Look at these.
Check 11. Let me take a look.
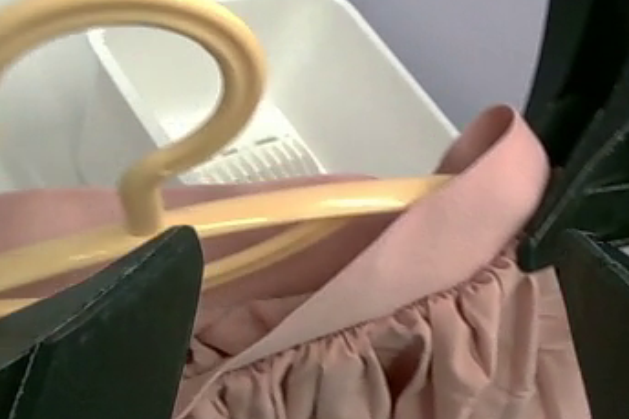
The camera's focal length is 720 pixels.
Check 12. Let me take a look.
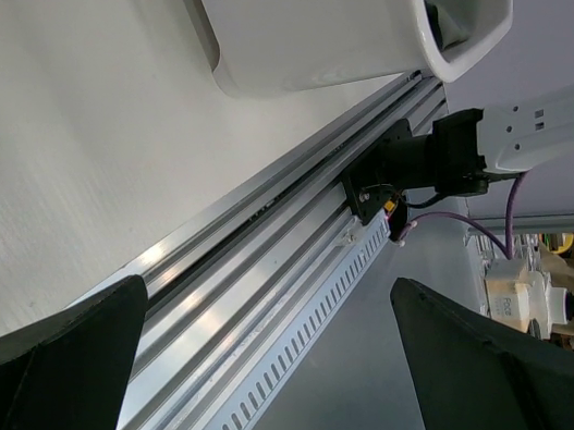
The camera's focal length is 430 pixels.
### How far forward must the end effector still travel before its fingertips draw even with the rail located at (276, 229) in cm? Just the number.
16.5

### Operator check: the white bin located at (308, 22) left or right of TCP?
right

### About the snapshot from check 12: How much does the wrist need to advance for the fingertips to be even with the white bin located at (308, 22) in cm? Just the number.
18.0

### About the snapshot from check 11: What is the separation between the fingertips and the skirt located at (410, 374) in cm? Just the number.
11.6

